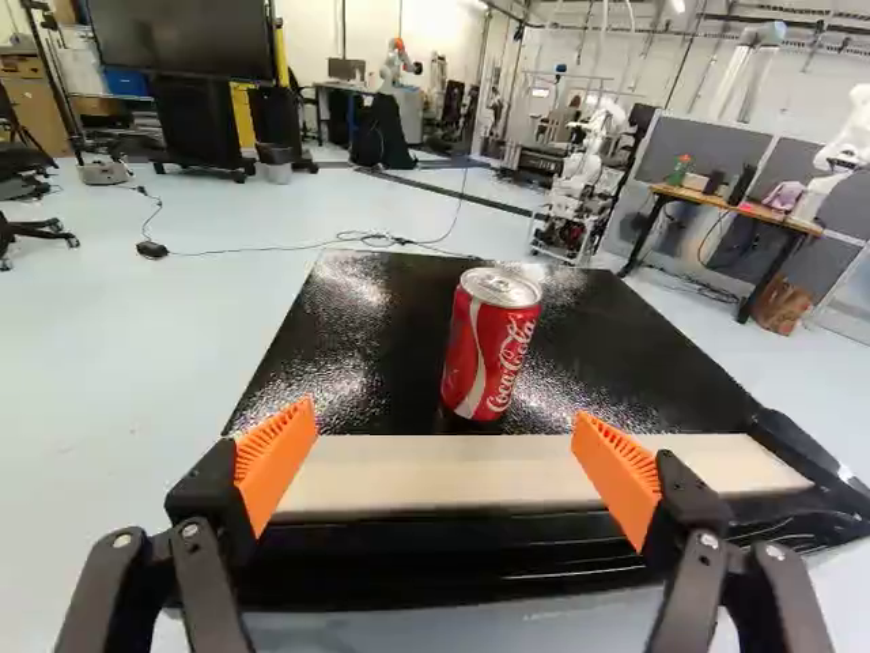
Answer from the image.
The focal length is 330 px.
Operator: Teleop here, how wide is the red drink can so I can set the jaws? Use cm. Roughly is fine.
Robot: 5
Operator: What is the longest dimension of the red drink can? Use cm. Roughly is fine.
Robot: 11
